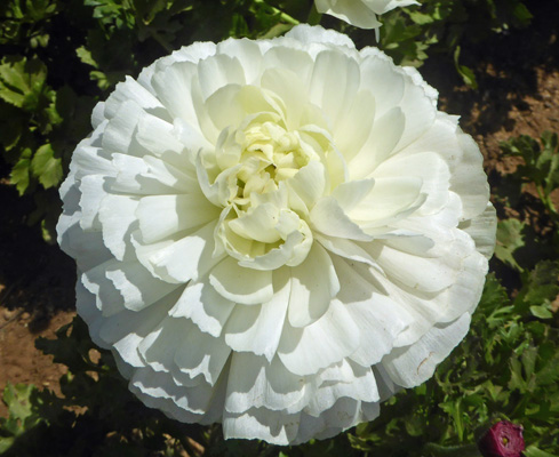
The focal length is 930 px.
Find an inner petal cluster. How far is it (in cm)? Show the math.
Pixel: (262, 183)
Opposite edges: (260, 267), (264, 89)
Apparent span = √((264 - 260)² + (267 - 89)²) = 178 px
Real span ≈ 4.5 cm
Distance from the camera = focal length · real span / apparent span = 930 · 4.5 / 178 = 23.5 cm
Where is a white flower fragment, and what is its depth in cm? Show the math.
Pixel: (277, 234)
Opposite edges: (61, 234), (493, 231)
Apparent span = √((493 - 61)² + (234 - 231)²) = 432 px
Real span ≈ 11.0 cm
Distance from the camera = focal length · real span / apparent span = 930 · 11.0 / 432 = 23.7 cm
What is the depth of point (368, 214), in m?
0.236
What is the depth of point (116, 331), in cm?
24.5
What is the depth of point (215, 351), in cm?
23.5
